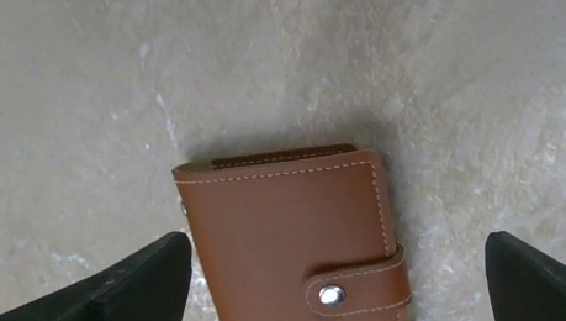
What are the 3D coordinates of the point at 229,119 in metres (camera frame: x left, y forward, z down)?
(0.019, 0.207, -0.015)

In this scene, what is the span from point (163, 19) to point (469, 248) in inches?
5.60

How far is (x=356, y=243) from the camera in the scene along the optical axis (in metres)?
0.191

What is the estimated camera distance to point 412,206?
7.90 inches

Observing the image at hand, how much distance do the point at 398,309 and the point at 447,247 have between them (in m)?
0.031

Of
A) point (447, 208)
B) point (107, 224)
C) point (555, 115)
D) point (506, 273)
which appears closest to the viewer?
point (506, 273)

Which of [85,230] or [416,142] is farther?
[85,230]

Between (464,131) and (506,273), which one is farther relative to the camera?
(464,131)

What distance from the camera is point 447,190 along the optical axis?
0.640ft

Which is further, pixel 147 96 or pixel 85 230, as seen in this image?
pixel 85 230

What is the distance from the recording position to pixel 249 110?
0.667 ft

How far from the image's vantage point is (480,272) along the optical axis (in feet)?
0.667

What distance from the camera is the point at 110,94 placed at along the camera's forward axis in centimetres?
21.6

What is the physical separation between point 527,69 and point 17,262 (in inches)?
9.21

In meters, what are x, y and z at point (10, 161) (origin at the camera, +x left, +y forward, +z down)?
(0.114, 0.238, 0.001)

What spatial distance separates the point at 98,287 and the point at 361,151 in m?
0.103

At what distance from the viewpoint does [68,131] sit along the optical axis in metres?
0.226

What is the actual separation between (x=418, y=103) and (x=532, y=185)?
52 mm

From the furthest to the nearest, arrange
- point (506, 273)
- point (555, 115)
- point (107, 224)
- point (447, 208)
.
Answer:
point (107, 224)
point (447, 208)
point (555, 115)
point (506, 273)

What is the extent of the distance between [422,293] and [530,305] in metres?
0.108

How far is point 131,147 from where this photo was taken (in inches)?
8.72

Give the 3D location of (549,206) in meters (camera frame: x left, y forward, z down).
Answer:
(-0.098, 0.187, 0.017)

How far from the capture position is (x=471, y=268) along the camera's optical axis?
204 millimetres
